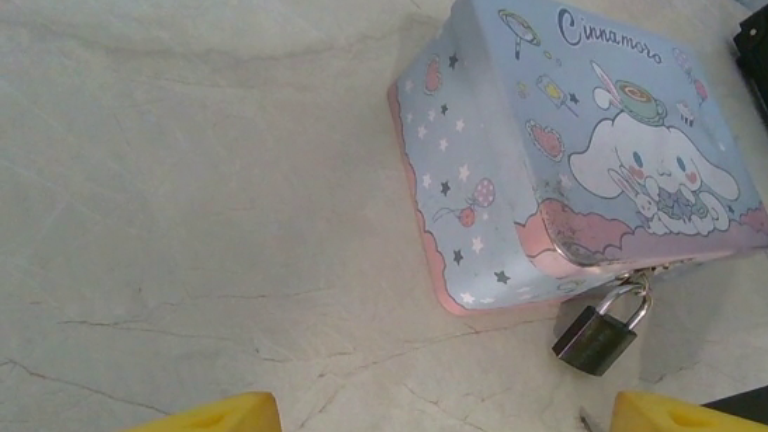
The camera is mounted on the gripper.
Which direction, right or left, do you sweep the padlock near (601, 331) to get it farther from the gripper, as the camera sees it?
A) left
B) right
B) right
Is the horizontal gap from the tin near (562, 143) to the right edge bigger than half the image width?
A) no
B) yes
A) no
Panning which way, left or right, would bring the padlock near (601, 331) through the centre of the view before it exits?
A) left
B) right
B) right
